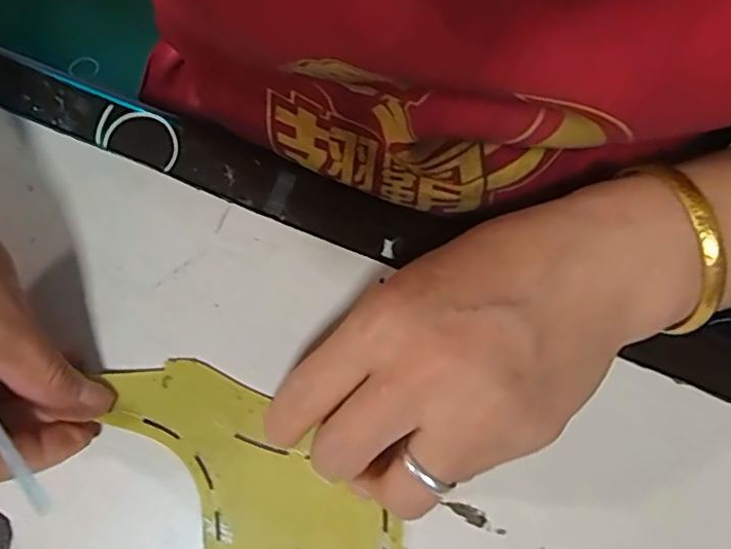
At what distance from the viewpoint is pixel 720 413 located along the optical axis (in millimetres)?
274

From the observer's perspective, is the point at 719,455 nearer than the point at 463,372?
No

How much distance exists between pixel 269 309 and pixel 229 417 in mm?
50

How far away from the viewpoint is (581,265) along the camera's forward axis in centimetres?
20.9

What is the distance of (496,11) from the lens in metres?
0.152

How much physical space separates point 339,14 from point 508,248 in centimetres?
9.4

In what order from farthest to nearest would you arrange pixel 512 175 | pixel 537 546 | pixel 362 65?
pixel 512 175, pixel 537 546, pixel 362 65

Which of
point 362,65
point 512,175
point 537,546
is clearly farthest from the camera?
point 512,175

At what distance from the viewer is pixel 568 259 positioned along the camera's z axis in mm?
208

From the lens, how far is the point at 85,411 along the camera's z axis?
226 mm

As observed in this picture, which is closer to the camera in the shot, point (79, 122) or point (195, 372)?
point (195, 372)

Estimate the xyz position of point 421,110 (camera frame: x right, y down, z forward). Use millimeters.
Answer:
(20, -62, 234)

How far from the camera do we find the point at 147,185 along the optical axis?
27.3 cm

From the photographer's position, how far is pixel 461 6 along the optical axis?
149 millimetres

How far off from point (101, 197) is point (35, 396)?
0.333 ft

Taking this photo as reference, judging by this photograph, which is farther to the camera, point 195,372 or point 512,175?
point 512,175

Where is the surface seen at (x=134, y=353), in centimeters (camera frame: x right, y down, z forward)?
(-10.2, 3.5, 25.3)

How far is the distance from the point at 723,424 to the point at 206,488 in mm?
217

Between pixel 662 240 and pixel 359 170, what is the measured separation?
0.411ft

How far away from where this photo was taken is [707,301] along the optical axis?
22.3cm

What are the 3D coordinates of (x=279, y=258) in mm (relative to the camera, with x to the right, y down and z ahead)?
(-40, -7, 272)

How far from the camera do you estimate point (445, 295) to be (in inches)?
7.95

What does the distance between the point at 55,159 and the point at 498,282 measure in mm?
210
